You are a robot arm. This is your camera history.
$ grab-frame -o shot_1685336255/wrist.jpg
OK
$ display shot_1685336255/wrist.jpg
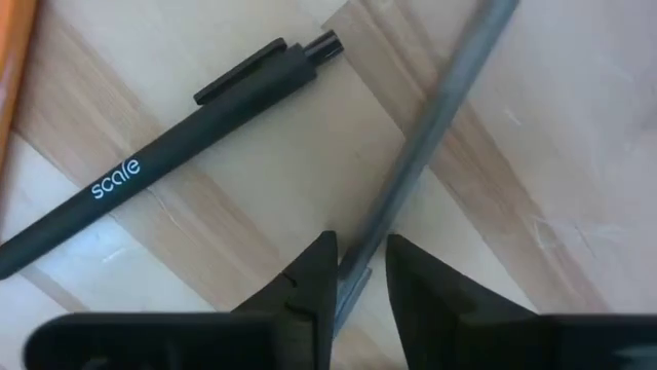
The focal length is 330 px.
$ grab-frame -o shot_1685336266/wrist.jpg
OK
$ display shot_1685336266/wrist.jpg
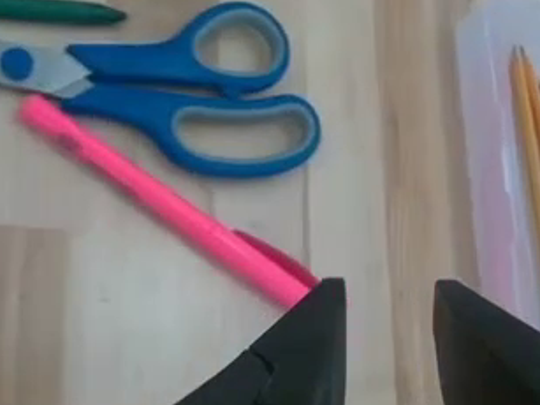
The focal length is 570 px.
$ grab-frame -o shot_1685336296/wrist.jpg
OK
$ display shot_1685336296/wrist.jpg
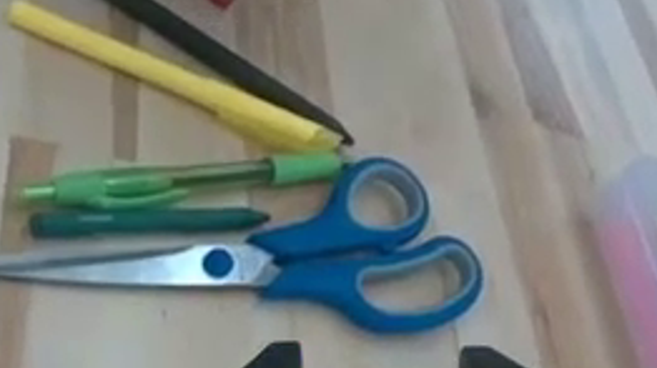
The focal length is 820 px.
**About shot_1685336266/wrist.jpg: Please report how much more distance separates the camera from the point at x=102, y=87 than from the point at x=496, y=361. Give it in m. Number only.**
0.140

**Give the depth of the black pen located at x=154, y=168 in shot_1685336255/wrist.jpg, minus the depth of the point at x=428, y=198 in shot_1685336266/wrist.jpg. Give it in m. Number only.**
-0.195

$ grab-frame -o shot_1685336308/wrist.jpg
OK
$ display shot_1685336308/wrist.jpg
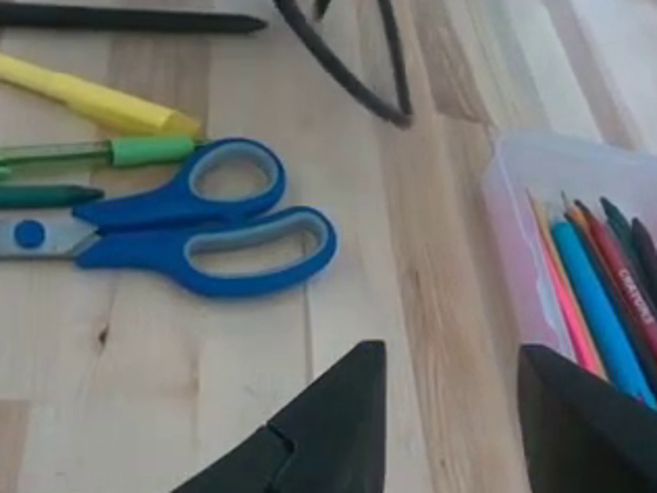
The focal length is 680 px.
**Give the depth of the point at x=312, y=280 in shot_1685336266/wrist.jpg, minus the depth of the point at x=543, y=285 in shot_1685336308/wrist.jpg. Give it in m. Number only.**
-0.050

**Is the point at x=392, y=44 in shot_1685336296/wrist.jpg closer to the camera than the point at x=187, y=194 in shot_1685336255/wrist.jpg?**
no

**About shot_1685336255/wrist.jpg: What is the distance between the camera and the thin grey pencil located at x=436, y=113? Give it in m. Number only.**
0.090

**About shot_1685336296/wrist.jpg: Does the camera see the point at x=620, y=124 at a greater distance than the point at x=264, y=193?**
yes

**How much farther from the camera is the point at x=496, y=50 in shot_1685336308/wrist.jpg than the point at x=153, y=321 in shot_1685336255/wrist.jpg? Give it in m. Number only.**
0.422

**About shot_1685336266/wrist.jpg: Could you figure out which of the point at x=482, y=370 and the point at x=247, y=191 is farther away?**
point at x=247, y=191

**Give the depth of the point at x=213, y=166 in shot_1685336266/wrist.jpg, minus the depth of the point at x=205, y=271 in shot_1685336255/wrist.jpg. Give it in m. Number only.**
0.116

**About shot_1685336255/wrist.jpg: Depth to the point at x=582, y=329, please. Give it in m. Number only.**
0.035

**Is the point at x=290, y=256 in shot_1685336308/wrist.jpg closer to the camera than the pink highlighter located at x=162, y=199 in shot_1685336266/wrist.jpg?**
no

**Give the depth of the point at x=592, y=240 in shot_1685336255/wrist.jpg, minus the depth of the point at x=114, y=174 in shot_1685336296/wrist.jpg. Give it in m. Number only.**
-0.172

